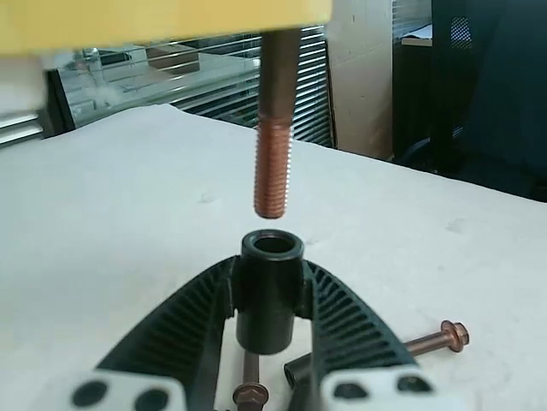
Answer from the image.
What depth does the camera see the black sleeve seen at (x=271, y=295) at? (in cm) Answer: In this image, the depth of the black sleeve seen at (x=271, y=295) is roughly 13 centimetres.
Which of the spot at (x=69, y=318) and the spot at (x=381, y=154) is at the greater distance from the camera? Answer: Between the spot at (x=69, y=318) and the spot at (x=381, y=154), the object deeper in the scene is the spot at (x=381, y=154).
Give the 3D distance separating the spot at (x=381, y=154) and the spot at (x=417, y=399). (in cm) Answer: Straight-line distance, the spot at (x=381, y=154) to the spot at (x=417, y=399): 216 centimetres.
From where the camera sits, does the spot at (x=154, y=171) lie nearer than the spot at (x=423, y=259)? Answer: no
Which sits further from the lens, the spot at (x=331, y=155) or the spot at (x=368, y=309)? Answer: Comparing the spot at (x=331, y=155) and the spot at (x=368, y=309), the more distant object is the spot at (x=331, y=155).
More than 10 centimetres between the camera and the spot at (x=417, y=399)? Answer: no
